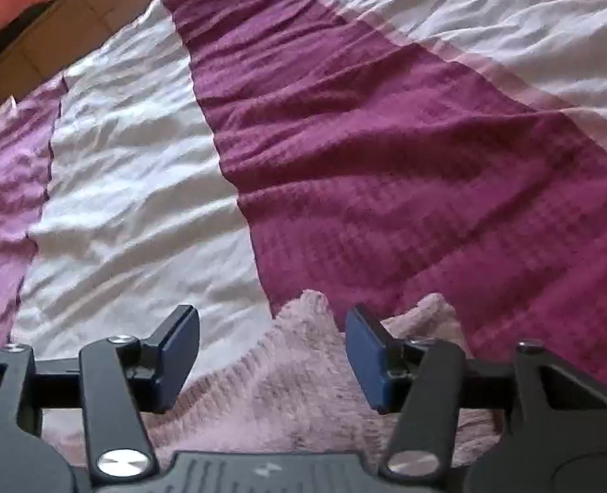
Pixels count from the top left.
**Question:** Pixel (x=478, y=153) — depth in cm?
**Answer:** 23.4 cm

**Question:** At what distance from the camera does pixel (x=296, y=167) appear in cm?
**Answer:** 32.3 cm

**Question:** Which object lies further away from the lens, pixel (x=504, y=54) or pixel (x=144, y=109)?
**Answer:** pixel (x=144, y=109)

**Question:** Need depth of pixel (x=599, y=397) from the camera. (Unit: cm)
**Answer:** 7.0 cm

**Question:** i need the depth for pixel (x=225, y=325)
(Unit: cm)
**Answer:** 27.2 cm

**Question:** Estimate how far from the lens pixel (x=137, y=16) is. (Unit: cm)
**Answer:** 193.6 cm

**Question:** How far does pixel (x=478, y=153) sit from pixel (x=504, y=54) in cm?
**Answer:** 8.4 cm

